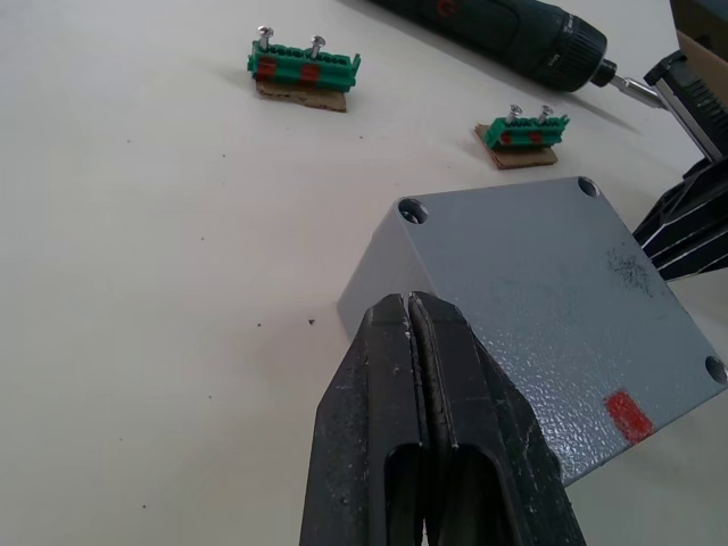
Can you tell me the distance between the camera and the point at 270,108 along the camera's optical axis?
0.608 ft

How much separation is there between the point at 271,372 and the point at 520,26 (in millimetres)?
232

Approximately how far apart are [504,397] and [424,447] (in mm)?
15

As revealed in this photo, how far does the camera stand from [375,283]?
127 millimetres

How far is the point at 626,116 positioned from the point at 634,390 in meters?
0.255

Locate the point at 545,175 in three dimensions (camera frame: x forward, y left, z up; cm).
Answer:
(23.2, -9.3, 5.0)

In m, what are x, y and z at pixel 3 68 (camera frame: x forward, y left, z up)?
(0.149, 0.122, 0.068)

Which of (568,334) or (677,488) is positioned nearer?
(568,334)

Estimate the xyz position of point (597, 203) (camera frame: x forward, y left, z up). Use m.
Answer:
(0.139, -0.072, 0.021)

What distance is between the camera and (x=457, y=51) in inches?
10.26

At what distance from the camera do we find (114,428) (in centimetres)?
11.0

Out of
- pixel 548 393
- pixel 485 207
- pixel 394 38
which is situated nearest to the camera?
pixel 548 393

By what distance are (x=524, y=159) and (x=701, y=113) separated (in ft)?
0.248

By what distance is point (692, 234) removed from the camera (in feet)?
0.483

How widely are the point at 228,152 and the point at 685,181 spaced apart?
0.165 metres

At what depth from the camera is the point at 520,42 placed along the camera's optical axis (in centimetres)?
25.2

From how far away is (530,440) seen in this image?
0.060 m

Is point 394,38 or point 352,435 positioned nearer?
point 352,435

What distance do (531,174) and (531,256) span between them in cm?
12.5

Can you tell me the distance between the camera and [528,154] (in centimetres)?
23.0

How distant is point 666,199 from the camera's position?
15.8 cm

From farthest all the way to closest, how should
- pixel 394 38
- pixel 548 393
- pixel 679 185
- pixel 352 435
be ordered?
1. pixel 394 38
2. pixel 679 185
3. pixel 548 393
4. pixel 352 435
